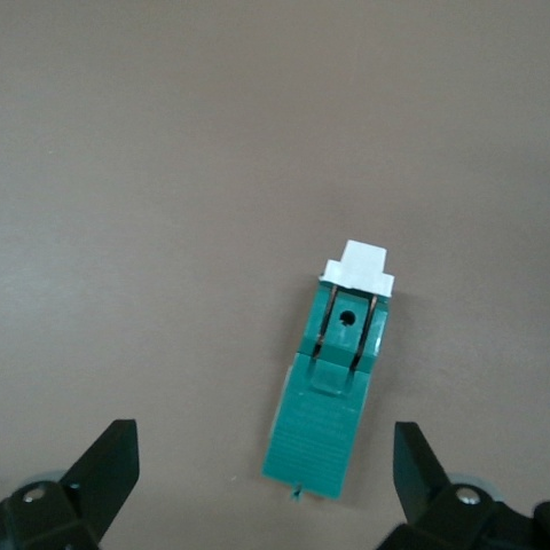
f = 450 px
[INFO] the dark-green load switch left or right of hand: right
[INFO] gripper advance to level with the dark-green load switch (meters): 0.08
